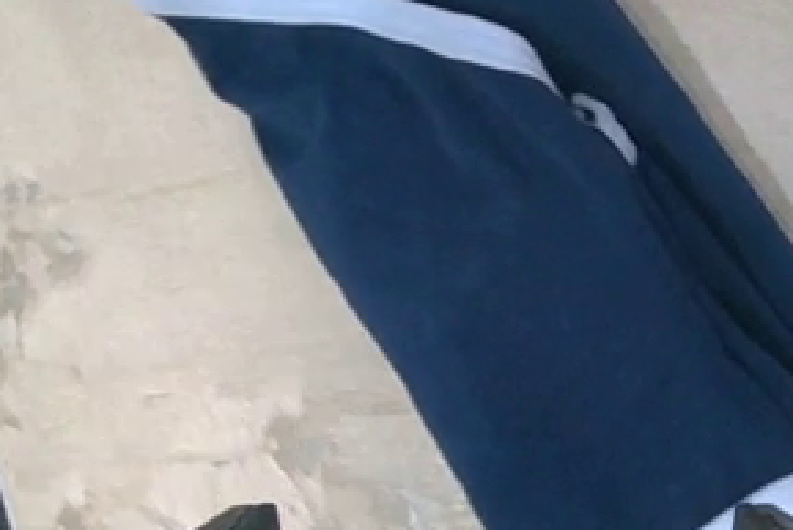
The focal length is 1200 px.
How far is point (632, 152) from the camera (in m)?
0.23
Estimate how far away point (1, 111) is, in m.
0.33
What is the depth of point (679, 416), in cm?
22.0
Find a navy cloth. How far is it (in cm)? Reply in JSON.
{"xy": [585, 295], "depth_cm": 22.5}
